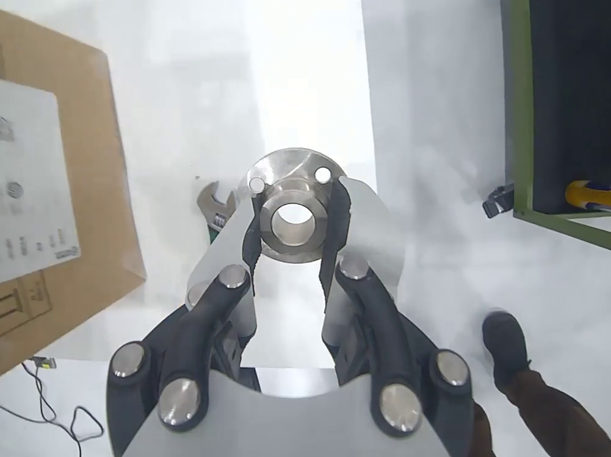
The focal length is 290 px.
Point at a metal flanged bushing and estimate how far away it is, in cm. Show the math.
Position in the image: (295, 175)
Edges: (270, 256), (301, 149)
Span in the image = sqrt((301 - 270)^2 + (256 - 149)^2) = 111 px
True span ≈ 5.0 cm
Depth = focal length * true span / span in the image = 290 * 5.0 / 111 = 13.1 cm
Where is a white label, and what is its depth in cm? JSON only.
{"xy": [5, 128], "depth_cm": 18.3}
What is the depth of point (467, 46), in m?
0.79
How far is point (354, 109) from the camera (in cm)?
24.6
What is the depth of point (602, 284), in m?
0.79
